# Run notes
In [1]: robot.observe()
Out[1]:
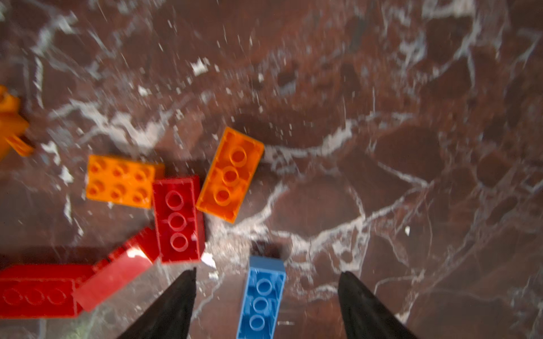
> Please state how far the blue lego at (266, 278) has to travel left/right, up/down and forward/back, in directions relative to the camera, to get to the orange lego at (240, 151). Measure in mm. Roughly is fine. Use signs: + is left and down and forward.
+21, -101, -13
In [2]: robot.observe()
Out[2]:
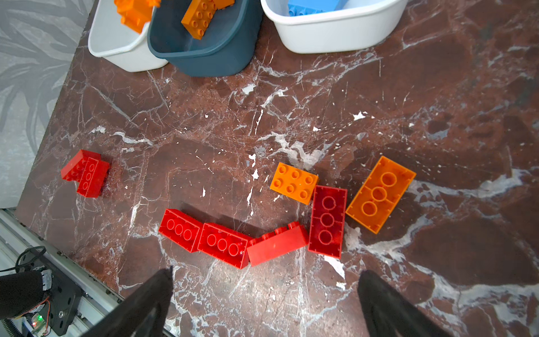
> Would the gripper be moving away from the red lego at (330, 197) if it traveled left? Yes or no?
yes
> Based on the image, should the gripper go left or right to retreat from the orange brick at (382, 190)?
left
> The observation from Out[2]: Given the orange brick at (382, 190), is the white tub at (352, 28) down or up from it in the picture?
up
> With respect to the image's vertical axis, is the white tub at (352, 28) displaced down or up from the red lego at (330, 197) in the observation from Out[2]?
up
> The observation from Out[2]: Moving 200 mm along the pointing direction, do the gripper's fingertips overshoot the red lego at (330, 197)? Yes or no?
yes
